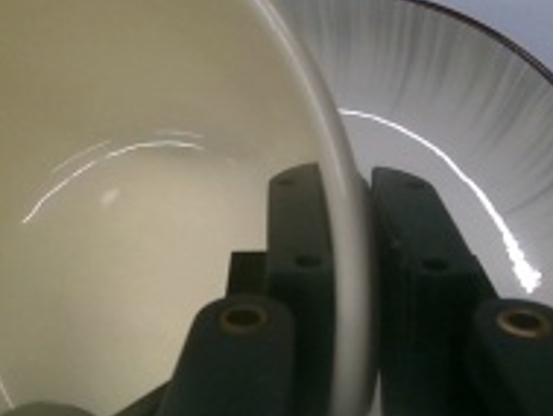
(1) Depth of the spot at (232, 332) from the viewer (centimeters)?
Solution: 6.5 centimeters.
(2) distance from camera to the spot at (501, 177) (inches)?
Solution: 6.8 inches.
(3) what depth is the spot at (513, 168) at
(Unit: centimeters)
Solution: Around 16.9 centimeters.
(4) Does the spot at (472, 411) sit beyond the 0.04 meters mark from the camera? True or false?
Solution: True
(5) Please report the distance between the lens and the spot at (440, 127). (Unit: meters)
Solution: Maybe 0.184 meters.
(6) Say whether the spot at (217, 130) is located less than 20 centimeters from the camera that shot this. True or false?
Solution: True
